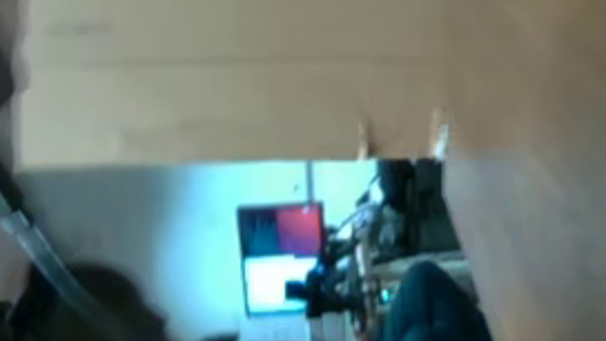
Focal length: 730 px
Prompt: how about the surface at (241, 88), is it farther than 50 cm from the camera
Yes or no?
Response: Yes.

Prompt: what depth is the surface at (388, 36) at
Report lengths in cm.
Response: Its depth is about 93 cm.

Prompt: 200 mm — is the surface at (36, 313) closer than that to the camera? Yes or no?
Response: No.

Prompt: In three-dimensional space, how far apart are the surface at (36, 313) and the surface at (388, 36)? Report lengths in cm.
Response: About 62 cm.

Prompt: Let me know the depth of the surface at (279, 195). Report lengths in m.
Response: It's 3.77 m away.

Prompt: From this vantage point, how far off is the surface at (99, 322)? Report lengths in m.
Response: I'd say 0.44 m.

